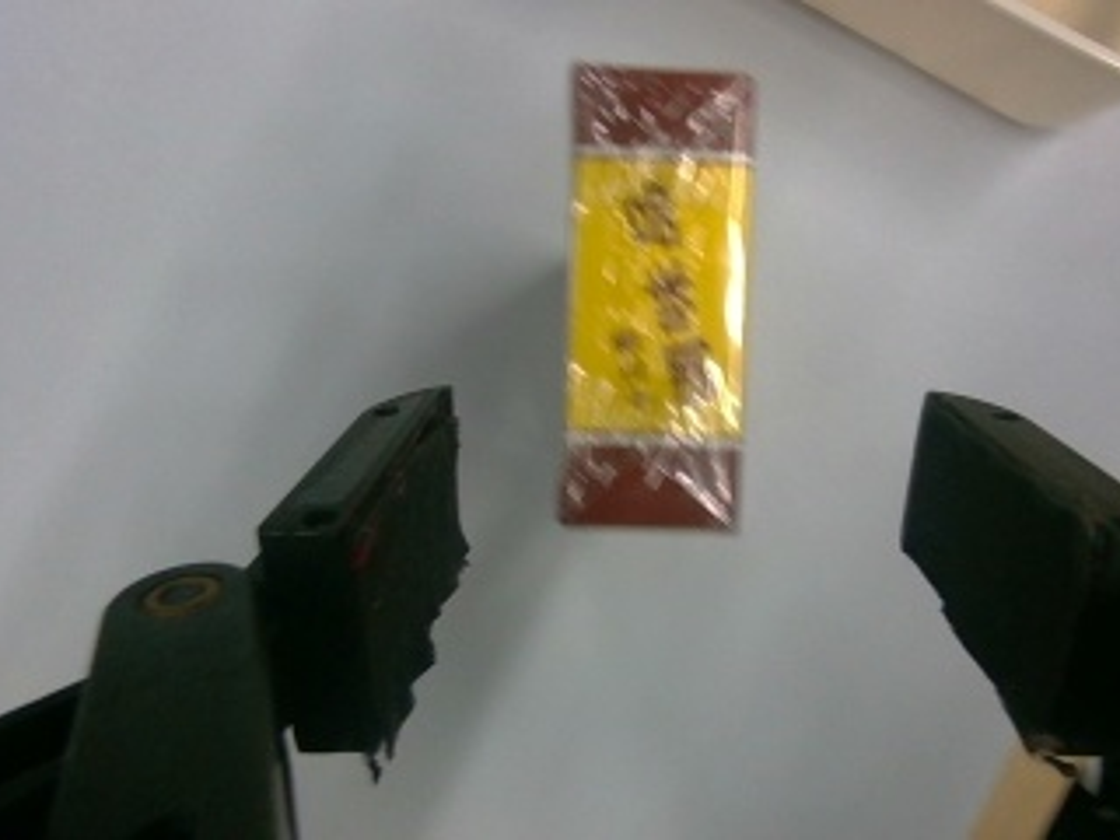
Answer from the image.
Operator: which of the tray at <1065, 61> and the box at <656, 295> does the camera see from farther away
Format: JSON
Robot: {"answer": "tray"}
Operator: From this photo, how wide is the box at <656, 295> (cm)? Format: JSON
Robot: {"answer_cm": 2.2}
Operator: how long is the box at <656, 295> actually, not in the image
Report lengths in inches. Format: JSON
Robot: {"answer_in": 2.3}
